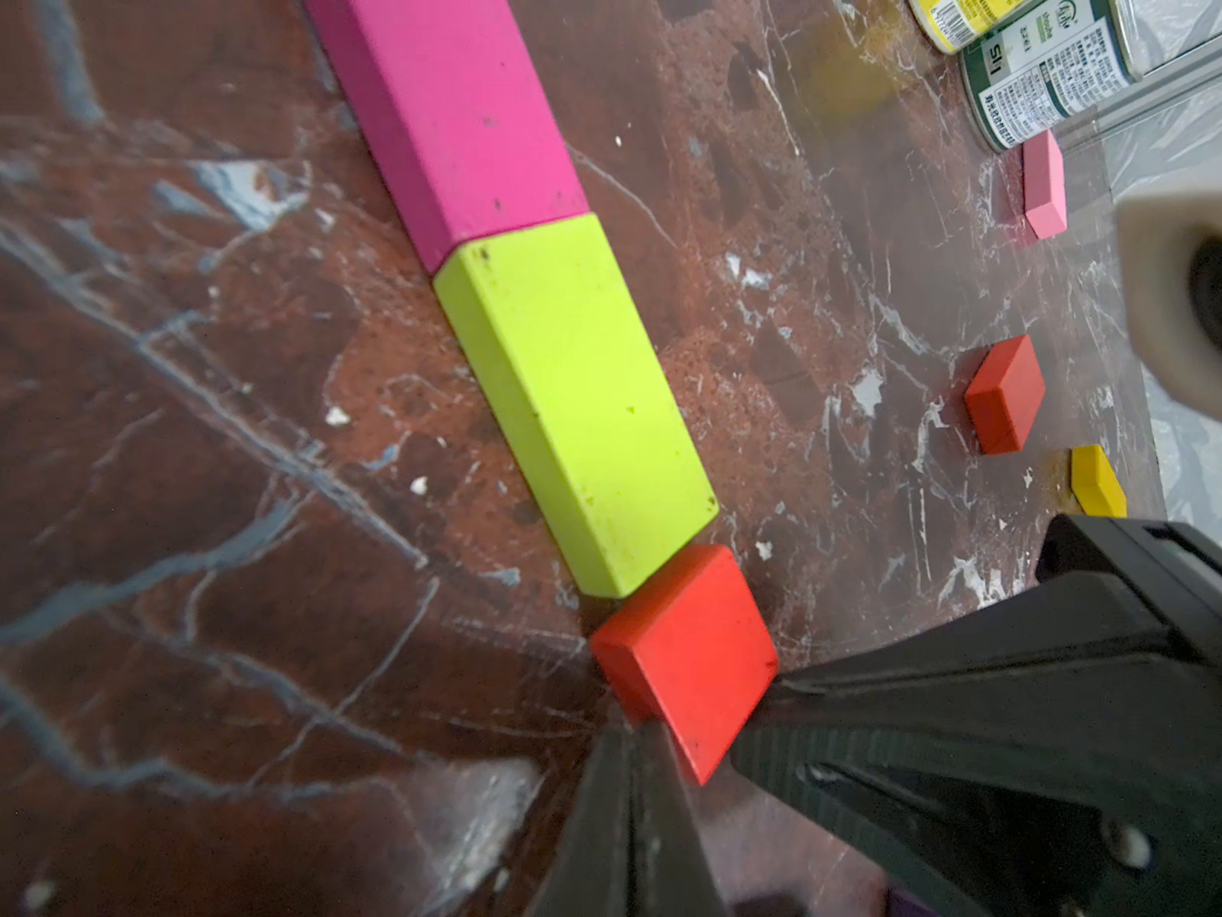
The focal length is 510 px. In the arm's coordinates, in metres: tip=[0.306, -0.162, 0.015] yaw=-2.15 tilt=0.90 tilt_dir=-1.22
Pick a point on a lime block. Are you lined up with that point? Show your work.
Lime block: pixel (577, 397)
Spot straight below the gripper: (613, 740)
Error right in the picture ≈ -0.019 m
Error up in the picture ≈ 0.057 m
Picture right, in the arm's axes = (cos(yaw), sin(yaw)) = (cos(-2.15), sin(-2.15)) = (-0.547, -0.837)
Picture up, in the arm's axes = (-sin(yaw), cos(yaw)) = (0.837, -0.547)
Move = error right · picture right + error up · picture up = -0.019 · (-0.547, -0.837) + 0.057 · (0.837, -0.547) = (0.058, -0.015) m
Target = tip + move = (0.306, -0.162) + (0.058, -0.015) = (0.364, -0.177) m
Distance to move = √(0.058² + (-0.015)²) = 0.060 m
Lined up (within 0.02 m)? 0.060 ≥ 0.02, so no
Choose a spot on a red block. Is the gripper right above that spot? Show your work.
Red block: pixel (689, 659)
Spot straight below the gripper: (613, 740)
Error right in the picture ≈ 0.006 m
Error up in the picture ≈ 0.015 m
Picture right, in the arm's axes = (cos(yaw), sin(yaw)) = (cos(-2.15), sin(-2.15)) = (-0.547, -0.837)
Picture up, in the arm's axes = (-sin(yaw), cos(yaw)) = (0.837, -0.547)
Move = error right · picture right + error up · picture up = 0.006 · (-0.547, -0.837) + 0.015 · (0.837, -0.547) = (0.009, -0.013) m
Target = tip + move = (0.306, -0.162) + (0.009, -0.013) = (0.315, -0.175) m
Distance to move = √(0.009² + (-0.013)²) = 0.016 m
Lined up (within 0.02 m)? 0.016 < 0.02, so yes
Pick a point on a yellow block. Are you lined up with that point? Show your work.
Yellow block: pixel (1096, 480)
Spot straight below the gripper: (613, 740)
Error right in the picture ≈ 0.340 m
Error up in the picture ≈ 0.079 m
Picture right, in the arm's axes = (cos(yaw), sin(yaw)) = (cos(-2.15), sin(-2.15)) = (-0.547, -0.837)
Picture up, in the arm's axes = (-sin(yaw), cos(yaw)) = (0.837, -0.547)
Move = error right · picture right + error up · picture up = 0.340 · (-0.547, -0.837) + 0.079 · (0.837, -0.547) = (-0.120, -0.328) m
Target = tip + move = (0.306, -0.162) + (-0.120, -0.328) = (0.186, -0.490) m
Distance to move = √((-0.120)² + (-0.328)²) = 0.349 m
Lined up (within 0.02 m)? 0.349 ≥ 0.02, so no
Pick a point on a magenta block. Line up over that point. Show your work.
Magenta block: pixel (458, 111)
Spot straight below the gripper: (613, 740)
Error right in the picture ≈ -0.043 m
Error up in the picture ≈ 0.096 m
Picture right, in the arm's axes = (cos(yaw), sin(yaw)) = (cos(-2.15), sin(-2.15)) = (-0.547, -0.837)
Picture up, in the arm's axes = (-sin(yaw), cos(yaw)) = (0.837, -0.547)
Move = error right · picture right + error up · picture up = -0.043 · (-0.547, -0.837) + 0.096 · (0.837, -0.547) = (0.104, -0.017) m
Target = tip + move = (0.306, -0.162) + (0.104, -0.017) = (0.410, -0.179) m
Distance to move = √(0.104² + (-0.017)²) = 0.105 m
Already lined up (within 0.02 m)? 0.105 ≥ 0.02, so no
